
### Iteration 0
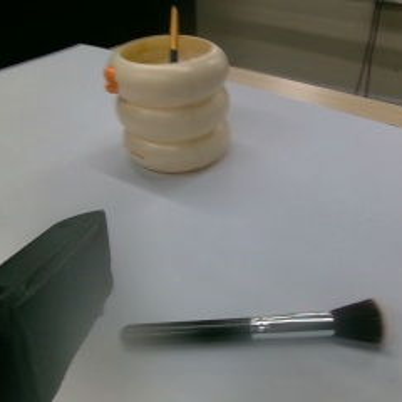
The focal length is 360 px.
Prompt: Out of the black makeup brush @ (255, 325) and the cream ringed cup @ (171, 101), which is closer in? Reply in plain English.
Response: The black makeup brush is closer.


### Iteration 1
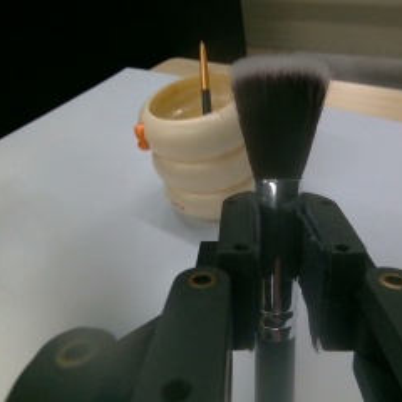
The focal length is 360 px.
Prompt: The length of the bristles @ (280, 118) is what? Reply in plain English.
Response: Roughly 2.8 centimeters at its longest.

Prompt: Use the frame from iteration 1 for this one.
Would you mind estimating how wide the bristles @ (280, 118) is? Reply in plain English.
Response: About 1.9 centimeters, judging by the image.

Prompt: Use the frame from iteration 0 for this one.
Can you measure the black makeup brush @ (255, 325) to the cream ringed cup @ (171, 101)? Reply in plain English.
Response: roughly 17.9 centimeters

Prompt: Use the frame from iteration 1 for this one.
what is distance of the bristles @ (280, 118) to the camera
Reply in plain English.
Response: 8.2 centimeters from the camera.

